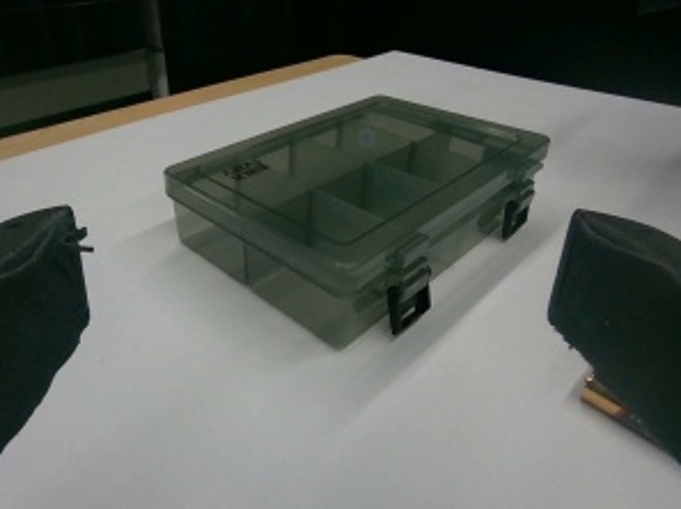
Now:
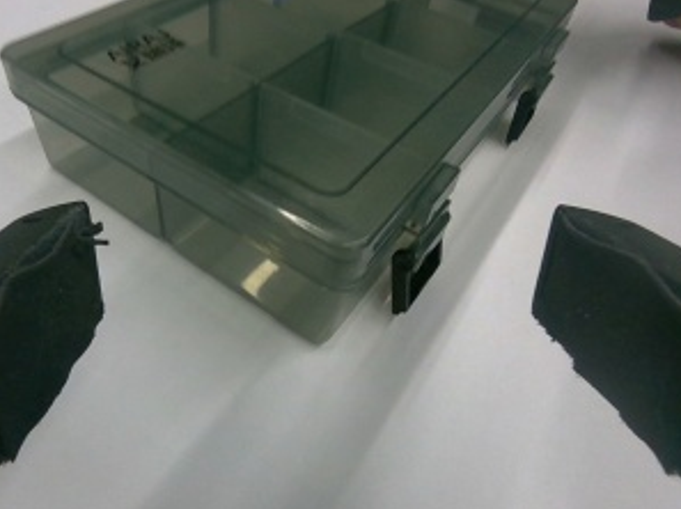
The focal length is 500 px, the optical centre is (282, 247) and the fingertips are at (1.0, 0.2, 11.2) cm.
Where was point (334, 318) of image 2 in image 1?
[346, 328]
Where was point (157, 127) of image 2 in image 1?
[250, 210]
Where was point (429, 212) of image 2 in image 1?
[405, 258]
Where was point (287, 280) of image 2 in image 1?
[324, 306]
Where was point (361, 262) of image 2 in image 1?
[357, 281]
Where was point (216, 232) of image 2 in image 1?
[286, 279]
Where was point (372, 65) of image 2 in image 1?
[391, 181]
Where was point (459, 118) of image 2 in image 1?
[435, 208]
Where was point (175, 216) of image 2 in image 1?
[258, 269]
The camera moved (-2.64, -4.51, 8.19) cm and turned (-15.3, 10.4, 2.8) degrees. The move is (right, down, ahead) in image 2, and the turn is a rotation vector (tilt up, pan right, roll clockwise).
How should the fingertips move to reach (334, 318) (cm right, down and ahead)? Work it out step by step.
Match in image 1: (346, 328)
Lens distortion: small
Corrected for the turn = (346, 328) rotated by (15.3, -10.4, -2.8) degrees = (255, 192)
Shift in y = 192 - 318 = -126 px
Pixels from centre = 192 - 247 = -55 px
Depth = (focal length * move down - pixels from centre * move ahead) / shift = (500 * (-4.51) - (-55) * 8.19) / (-126) = (-2255 - (-450.45)) / (-126) = -1804.55 / (-126) = 14.3 cm
Right of the camera = (x - centre x) * depth / focal length = (334 - 282) * 14.3 / 500 = 1.5 cm
Down from the camera = (y - centre y) * depth / focal length = (318 - 247) * 14.3 / 500 = 2.0 cm
From the fingertips = (right, down, depth) - fingertips = (1.5, 2.0, 14.3) - (1.0, 0.2, 11.2) = (0.5, 1.8, 3.1) cm
Would closing now pinch that exact spot? no
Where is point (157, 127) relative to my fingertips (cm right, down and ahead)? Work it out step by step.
Match in image 1: (250, 210)
Lens distortion: small
Corrected for the turn = (250, 210) rotated by (15.3, -10.4, -2.8) degrees = (146, 70)
Shift in y = 70 - 127 = -57 px
Pixels from centre = 70 - 247 = -177 px
Depth = (focal length * move down - pixels from centre * move ahead) / shift = (500 * (-4.51) - (-177) * 8.19) / (-57) = (-2255 - (-1449.63)) / (-57) = -805.37 / (-57) = 14.1 cm
Right of the camera = (x - centre x) * depth / focal length = (157 - 282) * 14.1 / 500 = -3.5 cm
Down from the camera = (y - centre y) * depth / focal length = (127 - 247) * 14.1 / 500 = -3.4 cm
From the fingertips = (right, down, depth) - fingertips = (-3.5, -3.4, 14.1) - (1.0, 0.2, 11.2) = (-4.5, -3.6, 2.9) cm
Would closing now pinch that exact spot? no
